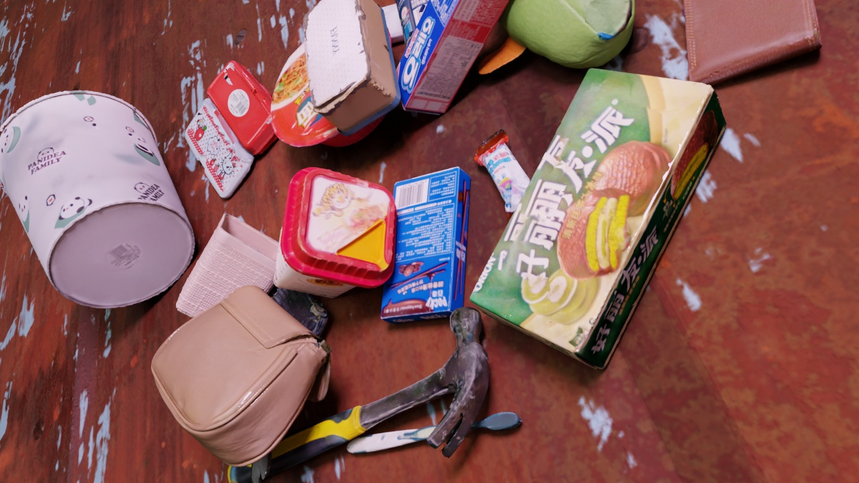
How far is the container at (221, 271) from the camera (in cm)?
73.4
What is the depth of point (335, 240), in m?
0.590
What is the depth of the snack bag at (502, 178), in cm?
61.1
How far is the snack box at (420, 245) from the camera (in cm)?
63.6
